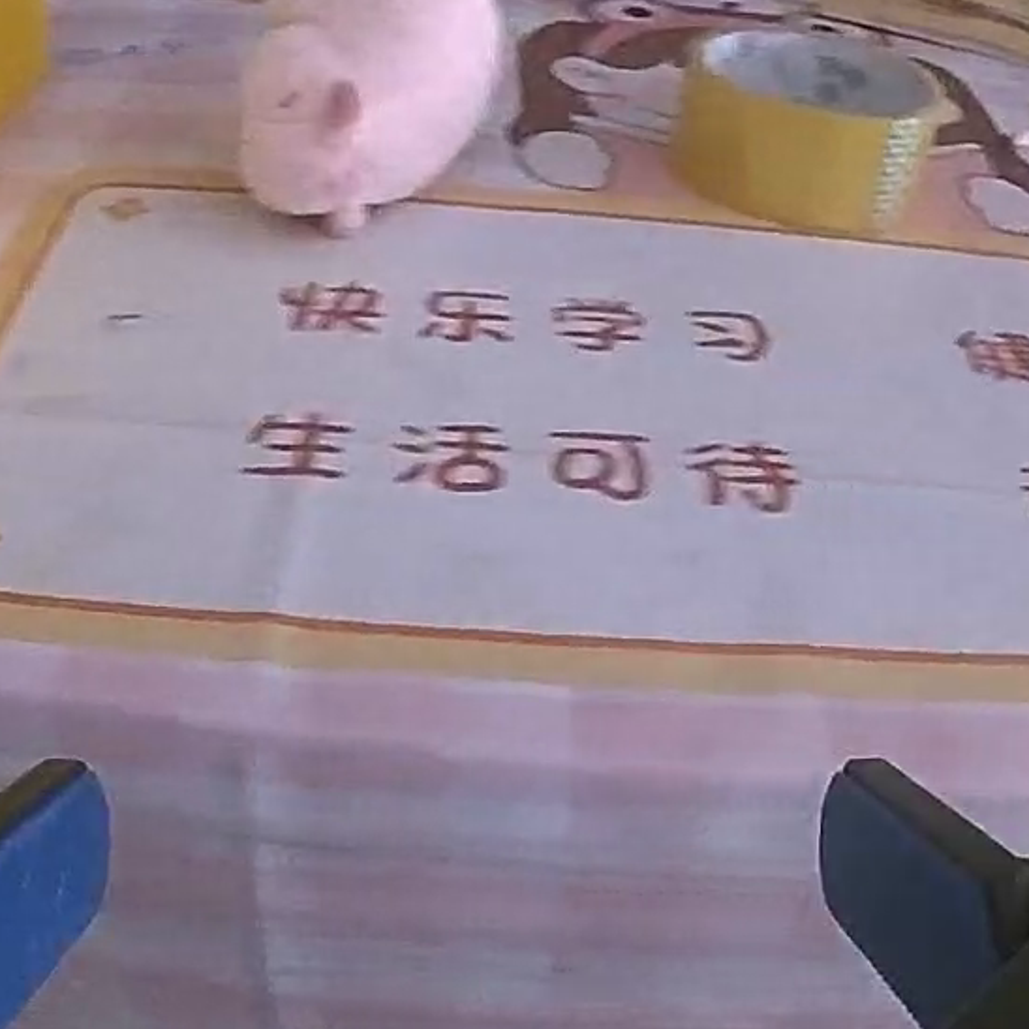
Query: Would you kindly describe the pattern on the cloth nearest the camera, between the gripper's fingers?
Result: It has soft, blurry stripes in pink and pale purplish-grey.
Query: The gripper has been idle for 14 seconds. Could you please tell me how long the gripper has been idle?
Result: The gripper has been idle for 14 seconds.
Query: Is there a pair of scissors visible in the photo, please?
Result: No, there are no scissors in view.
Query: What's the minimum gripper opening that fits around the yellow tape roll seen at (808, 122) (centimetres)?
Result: 8 centimetres
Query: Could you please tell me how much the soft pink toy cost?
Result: Sorry, I can't tell its price.
